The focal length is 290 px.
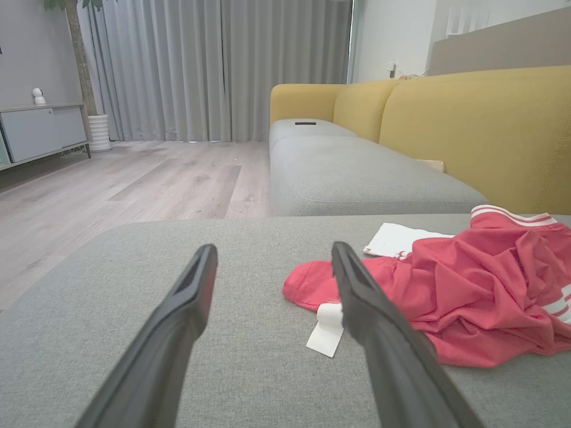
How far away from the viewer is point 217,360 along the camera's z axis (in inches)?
9.47

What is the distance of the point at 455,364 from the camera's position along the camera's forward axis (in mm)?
240

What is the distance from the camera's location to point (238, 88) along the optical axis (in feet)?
12.162

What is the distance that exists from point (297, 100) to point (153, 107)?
2.001 m

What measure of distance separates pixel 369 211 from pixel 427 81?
3.085 ft

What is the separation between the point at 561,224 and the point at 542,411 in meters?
0.210

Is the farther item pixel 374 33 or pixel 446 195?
pixel 374 33

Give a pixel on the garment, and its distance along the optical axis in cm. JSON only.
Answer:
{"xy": [475, 291], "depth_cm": 26.2}

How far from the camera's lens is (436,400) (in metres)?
0.052

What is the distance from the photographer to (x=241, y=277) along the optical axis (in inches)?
13.50

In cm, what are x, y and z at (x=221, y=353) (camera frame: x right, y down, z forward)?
(-5.6, 12.3, 24.7)

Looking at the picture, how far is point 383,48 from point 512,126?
2.114m

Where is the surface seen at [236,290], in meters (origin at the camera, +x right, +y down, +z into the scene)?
(-0.055, 0.086, 0.322)

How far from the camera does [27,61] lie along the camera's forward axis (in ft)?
7.878

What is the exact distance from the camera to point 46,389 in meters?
0.212

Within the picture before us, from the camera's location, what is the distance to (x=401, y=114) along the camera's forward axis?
1.497 metres

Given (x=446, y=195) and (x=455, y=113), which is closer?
(x=446, y=195)

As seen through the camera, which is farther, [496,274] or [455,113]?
[455,113]
